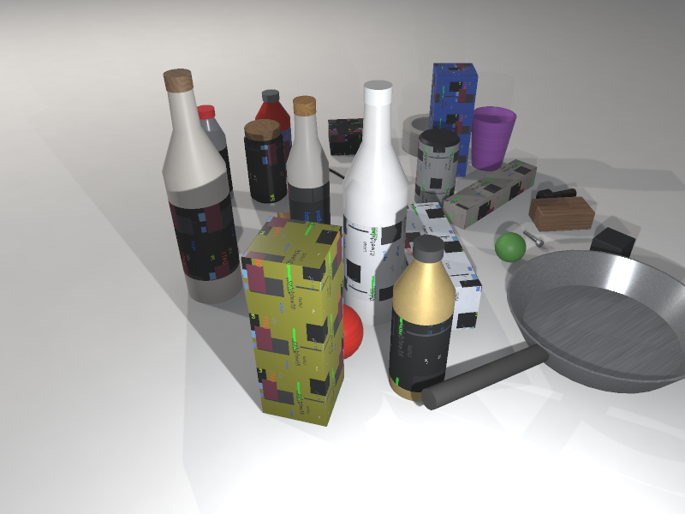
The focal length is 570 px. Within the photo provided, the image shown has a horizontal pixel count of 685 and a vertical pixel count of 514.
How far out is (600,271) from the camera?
2.588 ft

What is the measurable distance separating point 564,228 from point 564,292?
0.541ft

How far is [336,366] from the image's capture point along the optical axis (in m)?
0.61

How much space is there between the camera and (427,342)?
585 millimetres

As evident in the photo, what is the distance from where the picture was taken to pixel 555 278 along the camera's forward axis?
79.0cm

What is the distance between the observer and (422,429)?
1.997 ft

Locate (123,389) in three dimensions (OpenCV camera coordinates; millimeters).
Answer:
(-251, 152, 658)

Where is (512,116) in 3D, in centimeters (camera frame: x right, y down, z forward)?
(31.1, -25.6, 105.0)

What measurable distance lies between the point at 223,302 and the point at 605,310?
1.662 feet

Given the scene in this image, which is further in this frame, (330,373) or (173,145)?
(173,145)

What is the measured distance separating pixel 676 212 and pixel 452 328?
0.50 m

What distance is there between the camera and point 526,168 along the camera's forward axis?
1.00 metres

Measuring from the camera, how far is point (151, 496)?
1.804ft

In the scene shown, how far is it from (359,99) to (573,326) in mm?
842

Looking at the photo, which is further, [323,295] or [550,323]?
[550,323]

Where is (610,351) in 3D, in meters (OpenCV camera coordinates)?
(0.322, 0.114, 0.692)

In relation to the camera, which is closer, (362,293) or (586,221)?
(362,293)

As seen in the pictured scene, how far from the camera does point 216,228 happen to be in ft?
2.34

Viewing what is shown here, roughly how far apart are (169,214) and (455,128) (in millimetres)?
514

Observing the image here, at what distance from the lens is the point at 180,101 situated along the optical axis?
636 mm

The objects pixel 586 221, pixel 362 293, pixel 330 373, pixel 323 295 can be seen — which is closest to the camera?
pixel 323 295

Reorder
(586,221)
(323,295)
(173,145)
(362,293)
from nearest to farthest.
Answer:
(323,295)
(173,145)
(362,293)
(586,221)

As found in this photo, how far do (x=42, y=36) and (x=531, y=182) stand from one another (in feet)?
5.46
